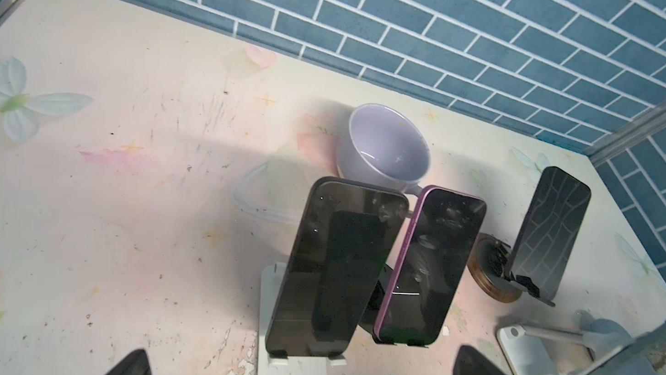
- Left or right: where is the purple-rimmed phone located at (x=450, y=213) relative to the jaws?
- Should be right.
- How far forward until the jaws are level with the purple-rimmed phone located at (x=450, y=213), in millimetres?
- I'd say 173 millimetres.
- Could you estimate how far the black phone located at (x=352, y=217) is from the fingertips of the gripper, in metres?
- That's about 0.121 metres.
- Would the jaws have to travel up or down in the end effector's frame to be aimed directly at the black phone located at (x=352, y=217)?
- In the gripper's own frame, the vertical direction toward the black phone located at (x=352, y=217) is down.
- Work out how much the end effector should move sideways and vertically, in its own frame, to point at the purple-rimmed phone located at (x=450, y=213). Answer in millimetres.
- Move the gripper 138 millimetres right and 59 millimetres down.
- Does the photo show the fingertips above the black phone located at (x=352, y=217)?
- No.
